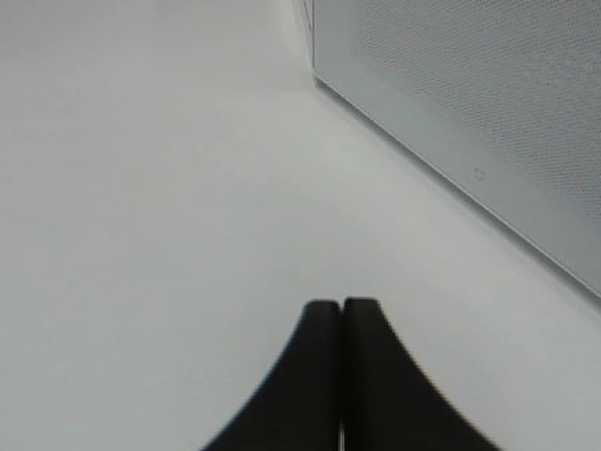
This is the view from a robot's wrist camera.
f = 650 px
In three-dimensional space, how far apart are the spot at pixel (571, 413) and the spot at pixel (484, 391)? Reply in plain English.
Measured in 3D, the distance from the spot at pixel (571, 413) to the spot at pixel (484, 391) is 1.9 in.
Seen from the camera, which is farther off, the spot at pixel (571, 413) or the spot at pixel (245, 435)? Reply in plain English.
Given the spot at pixel (571, 413) and the spot at pixel (245, 435), the farther one from the lens is the spot at pixel (571, 413).
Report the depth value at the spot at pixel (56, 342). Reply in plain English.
The spot at pixel (56, 342) has a depth from the camera of 16.0 in.
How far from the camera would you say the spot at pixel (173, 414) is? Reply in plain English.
The spot at pixel (173, 414) has a depth from the camera of 14.9 in.
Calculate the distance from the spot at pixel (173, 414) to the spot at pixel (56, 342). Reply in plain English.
The Euclidean distance from the spot at pixel (173, 414) to the spot at pixel (56, 342) measures 3.4 in.
